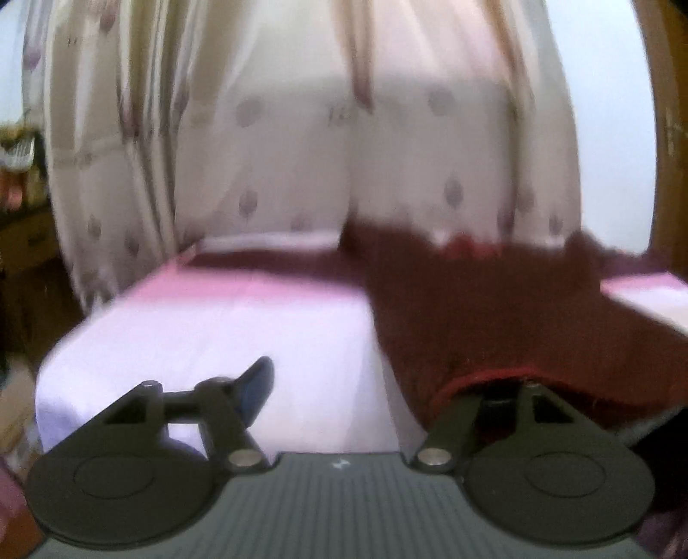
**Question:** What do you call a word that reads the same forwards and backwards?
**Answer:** A word that reads the same in both directions is called a palindrome.

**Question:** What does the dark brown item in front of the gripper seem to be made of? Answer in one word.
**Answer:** Fabric

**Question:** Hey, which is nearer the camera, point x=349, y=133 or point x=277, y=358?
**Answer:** point x=277, y=358

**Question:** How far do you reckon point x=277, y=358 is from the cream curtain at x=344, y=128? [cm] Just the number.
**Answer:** 57.1

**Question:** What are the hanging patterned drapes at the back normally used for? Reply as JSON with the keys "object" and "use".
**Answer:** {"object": "curtains", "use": "covering a window to block light and give privacy"}

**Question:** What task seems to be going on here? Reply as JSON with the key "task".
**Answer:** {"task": "handling or arranging a dark brown cloth on a bed"}

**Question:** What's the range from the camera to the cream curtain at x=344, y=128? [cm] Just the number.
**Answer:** 68.9

